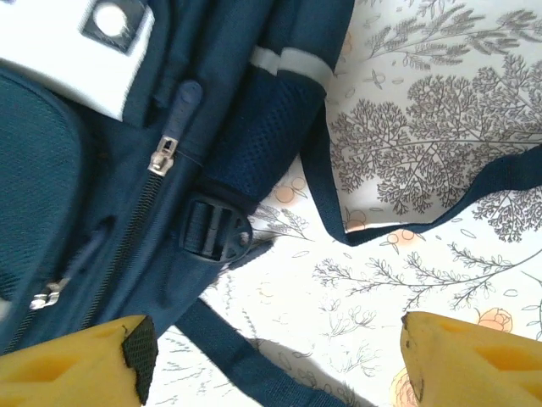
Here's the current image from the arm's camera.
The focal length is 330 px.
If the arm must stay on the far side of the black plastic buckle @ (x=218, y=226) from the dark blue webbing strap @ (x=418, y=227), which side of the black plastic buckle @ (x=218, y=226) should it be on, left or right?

left

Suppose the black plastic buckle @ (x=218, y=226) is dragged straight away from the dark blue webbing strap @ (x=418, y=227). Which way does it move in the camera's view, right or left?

left

